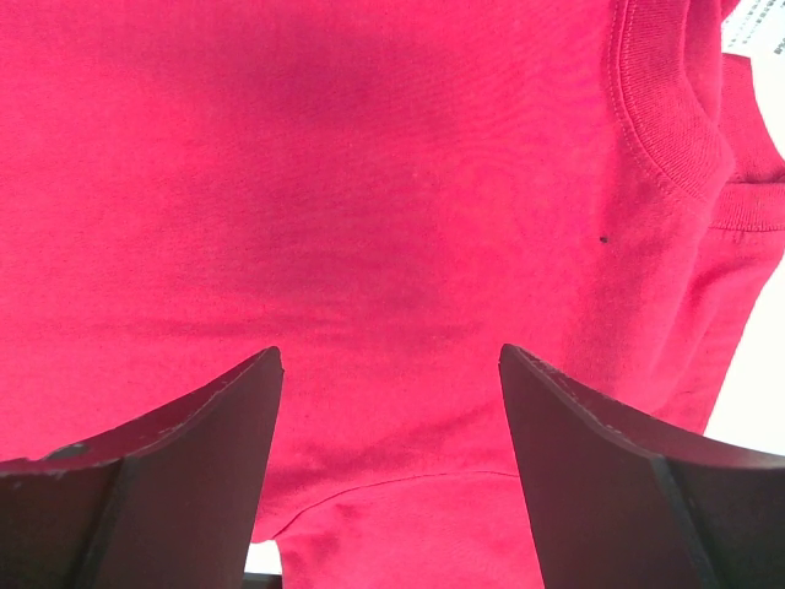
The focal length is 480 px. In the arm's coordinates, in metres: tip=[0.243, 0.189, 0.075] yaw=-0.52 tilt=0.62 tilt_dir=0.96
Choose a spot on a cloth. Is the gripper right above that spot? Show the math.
Cloth: pixel (388, 190)
Where the gripper would land: (382, 303)
Error right in the picture ≈ 0.003 m
Error up in the picture ≈ 0.048 m
Picture right, in the arm's axes = (cos(yaw), sin(yaw)) = (cos(-0.52), sin(-0.52)) = (0.868, -0.497)
Picture up, in the arm's axes = (-sin(yaw), cos(yaw)) = (0.497, 0.868)
Move = error right * picture right + error up * picture up = 0.003 * (0.868, -0.497) + 0.048 * (0.497, 0.868) = (0.026, 0.040) m
Goal = tip + move = (0.243, 0.189) + (0.026, 0.040) = (0.269, 0.229) m
Distance to move = sqrt(0.026^2 + 0.040^2) = 0.048 m
Lined up (within 0.02 m)? 0.048 >= 0.02, so no
